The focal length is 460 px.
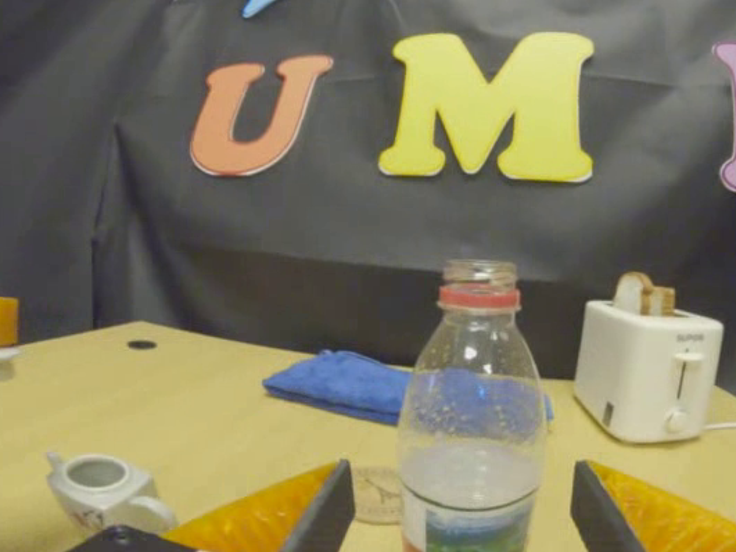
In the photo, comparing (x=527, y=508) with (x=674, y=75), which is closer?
(x=527, y=508)

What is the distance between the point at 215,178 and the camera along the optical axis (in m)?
0.95

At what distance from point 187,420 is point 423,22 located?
2.851 feet

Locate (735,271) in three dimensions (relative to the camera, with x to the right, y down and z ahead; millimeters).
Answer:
(560, -9, 513)

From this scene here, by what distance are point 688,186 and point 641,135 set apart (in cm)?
12.1

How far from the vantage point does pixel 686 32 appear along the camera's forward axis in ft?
1.73

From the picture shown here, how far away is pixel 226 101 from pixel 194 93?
0.15m

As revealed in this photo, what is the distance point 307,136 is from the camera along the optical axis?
85.4 centimetres

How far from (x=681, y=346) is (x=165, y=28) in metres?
1.66

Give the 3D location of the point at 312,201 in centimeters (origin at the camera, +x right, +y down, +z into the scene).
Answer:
(-10.9, -15.7, 83.1)

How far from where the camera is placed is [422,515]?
0.502ft

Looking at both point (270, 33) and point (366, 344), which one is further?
point (270, 33)

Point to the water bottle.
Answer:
[470,452]

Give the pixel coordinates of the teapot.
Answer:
(100, 490)

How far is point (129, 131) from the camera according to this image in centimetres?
112.3

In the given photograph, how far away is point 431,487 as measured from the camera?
0.493 ft

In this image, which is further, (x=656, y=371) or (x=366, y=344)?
(x=366, y=344)

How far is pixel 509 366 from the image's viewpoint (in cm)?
15.5

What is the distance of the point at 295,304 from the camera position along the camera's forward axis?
84.5cm
